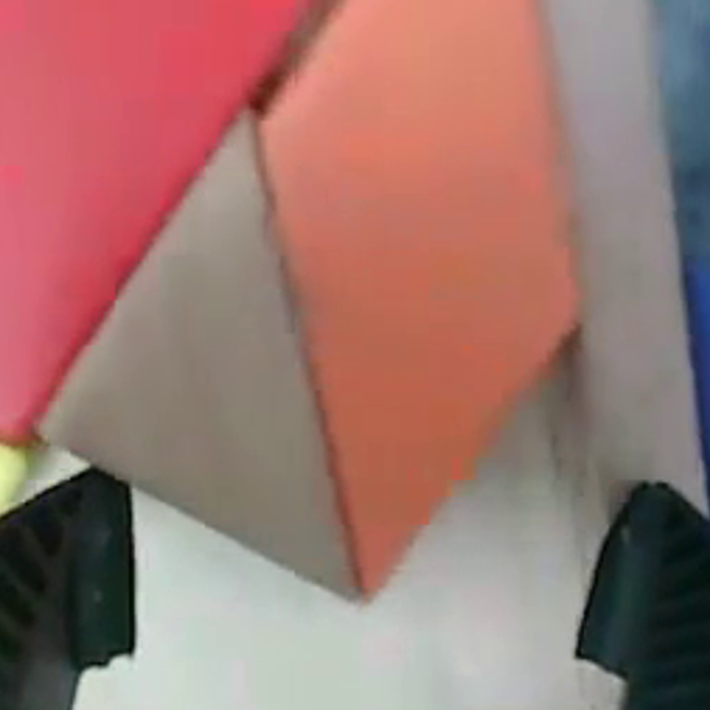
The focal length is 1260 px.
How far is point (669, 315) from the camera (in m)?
0.125
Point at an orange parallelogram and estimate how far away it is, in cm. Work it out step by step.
Pixel: (419, 220)
Endpoints: (270, 214), (564, 169)
Size in pixels = sqrt((564 - 270)**2 + (214 - 169)**2) = 297 px
Actual size ~ 2.8 cm
Distance from the camera = focal length * actual size / size in pixels = 1260 * 2.8 / 297 = 11.9 cm
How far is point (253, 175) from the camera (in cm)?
11.8
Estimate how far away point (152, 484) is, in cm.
12.6
